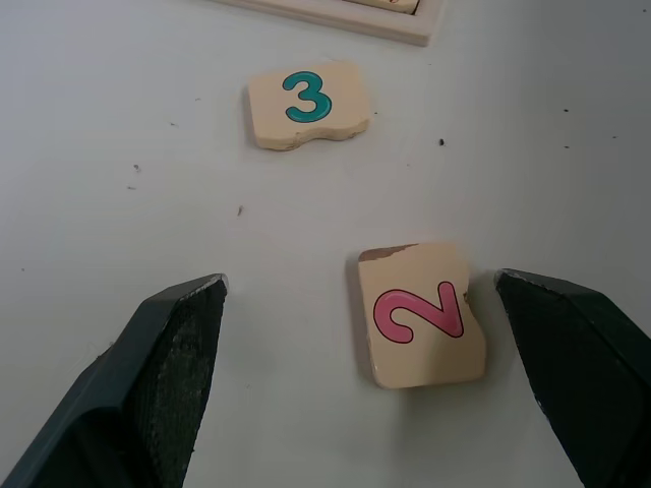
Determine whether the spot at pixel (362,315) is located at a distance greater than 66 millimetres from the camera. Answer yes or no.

yes

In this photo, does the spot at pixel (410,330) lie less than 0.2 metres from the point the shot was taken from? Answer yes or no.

yes

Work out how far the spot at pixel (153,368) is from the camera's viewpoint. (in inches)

That's 2.5 inches.

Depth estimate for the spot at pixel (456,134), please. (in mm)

122 millimetres, roughly.

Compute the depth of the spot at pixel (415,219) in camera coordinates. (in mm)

112 millimetres, roughly.

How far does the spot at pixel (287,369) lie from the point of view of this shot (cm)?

It's roughly 9.7 centimetres from the lens.

